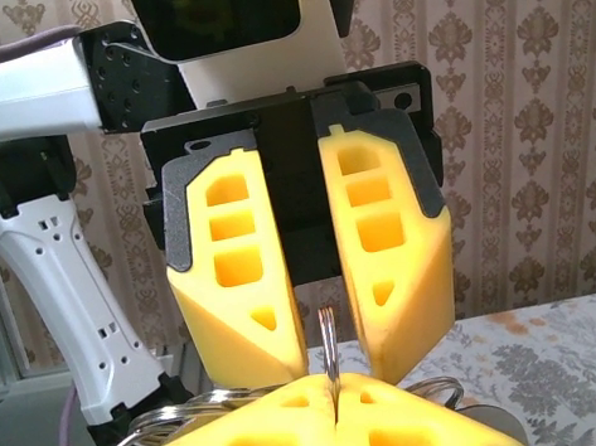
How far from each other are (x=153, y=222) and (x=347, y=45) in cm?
58.7

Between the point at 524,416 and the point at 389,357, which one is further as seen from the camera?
the point at 524,416

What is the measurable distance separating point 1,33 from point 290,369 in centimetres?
70.0

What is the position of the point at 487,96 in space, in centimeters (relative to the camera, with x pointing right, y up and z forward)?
(29.1, 19.5, 73.6)

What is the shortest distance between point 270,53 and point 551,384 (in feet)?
2.018

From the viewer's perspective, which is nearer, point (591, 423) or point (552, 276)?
point (591, 423)

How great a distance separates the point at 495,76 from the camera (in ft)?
2.389

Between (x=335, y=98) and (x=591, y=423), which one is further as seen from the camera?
(x=591, y=423)

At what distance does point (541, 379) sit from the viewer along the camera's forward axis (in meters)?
0.616

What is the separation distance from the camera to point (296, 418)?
0.074m

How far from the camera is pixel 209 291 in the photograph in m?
0.108

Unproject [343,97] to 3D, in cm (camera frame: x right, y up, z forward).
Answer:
(1.3, 3.7, 14.2)

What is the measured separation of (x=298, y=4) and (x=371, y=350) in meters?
0.097

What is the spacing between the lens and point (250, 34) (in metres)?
0.141

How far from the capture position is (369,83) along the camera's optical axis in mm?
159

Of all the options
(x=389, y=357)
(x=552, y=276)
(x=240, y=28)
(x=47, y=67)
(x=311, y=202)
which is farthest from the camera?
(x=552, y=276)

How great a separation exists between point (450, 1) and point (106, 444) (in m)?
0.682

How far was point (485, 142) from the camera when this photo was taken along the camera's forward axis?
76.0 centimetres

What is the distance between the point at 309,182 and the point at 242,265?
53 millimetres

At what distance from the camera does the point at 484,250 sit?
2.699ft

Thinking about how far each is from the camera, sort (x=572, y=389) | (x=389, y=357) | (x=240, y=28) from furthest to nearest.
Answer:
(x=572, y=389) → (x=240, y=28) → (x=389, y=357)

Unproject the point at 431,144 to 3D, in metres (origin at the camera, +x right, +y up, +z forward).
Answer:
(0.046, 0.027, 0.165)

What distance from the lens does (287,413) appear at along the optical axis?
75mm
